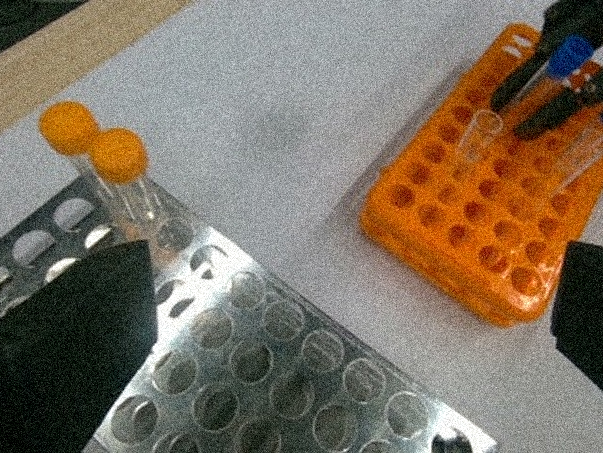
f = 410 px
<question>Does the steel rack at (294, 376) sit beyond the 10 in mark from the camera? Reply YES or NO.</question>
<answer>NO.</answer>
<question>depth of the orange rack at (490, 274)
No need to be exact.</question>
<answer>~9 in.</answer>
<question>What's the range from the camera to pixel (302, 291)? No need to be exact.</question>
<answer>~11 in.</answer>
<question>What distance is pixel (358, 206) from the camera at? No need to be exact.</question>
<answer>~12 in.</answer>
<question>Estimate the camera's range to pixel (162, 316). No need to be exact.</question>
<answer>~8 in.</answer>
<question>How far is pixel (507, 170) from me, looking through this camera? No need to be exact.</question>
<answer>~11 in.</answer>
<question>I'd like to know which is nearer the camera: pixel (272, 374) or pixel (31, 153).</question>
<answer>Pixel (272, 374).</answer>
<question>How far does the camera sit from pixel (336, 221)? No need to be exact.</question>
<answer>~12 in.</answer>
